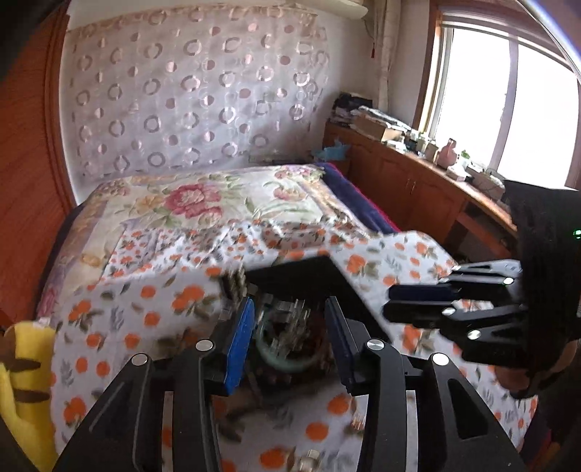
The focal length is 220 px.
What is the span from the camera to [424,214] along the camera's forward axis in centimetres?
127.4

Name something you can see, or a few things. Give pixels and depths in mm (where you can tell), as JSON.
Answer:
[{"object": "floral quilt", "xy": [203, 203], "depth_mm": 913}, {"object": "yellow plush toy", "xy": [22, 381]}, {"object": "pale green bangle", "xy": [287, 363]}, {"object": "wooden cabinet", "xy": [418, 182], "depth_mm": 1257}]

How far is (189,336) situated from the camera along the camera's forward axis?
0.689 feet

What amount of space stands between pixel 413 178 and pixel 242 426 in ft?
5.106

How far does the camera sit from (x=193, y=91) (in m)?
1.331

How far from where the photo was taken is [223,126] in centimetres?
164.3

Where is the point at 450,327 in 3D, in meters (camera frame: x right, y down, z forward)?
(0.100, 0.050, 0.106)

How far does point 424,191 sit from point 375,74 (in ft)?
4.242

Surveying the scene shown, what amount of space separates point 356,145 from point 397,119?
0.536 metres

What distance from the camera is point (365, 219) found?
98.8 cm

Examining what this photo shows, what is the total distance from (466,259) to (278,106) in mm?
1997

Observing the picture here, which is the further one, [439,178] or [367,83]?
[367,83]

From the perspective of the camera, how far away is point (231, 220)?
0.845m

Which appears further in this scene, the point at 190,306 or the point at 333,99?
the point at 333,99

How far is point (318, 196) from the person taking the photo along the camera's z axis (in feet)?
3.591

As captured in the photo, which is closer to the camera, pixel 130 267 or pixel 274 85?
pixel 130 267

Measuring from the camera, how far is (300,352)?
0.663ft

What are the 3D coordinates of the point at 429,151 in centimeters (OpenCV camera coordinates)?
(106.8, -73.5, 135.4)
